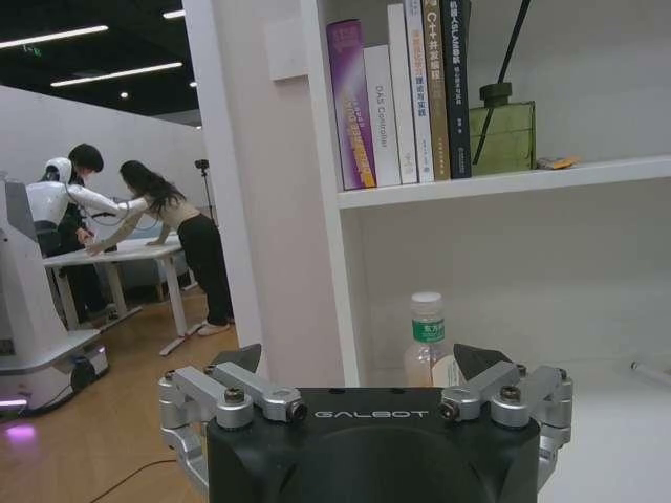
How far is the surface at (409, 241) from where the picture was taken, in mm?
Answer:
approximately 725mm
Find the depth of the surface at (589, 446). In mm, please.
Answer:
approximately 520mm
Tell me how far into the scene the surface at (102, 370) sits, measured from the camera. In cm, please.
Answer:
approximately 270.9cm
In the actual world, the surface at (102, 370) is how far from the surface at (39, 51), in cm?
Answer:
approximately 541.0cm
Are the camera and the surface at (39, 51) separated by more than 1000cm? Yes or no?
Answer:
no
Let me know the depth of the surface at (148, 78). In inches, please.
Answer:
approximately 229.4in
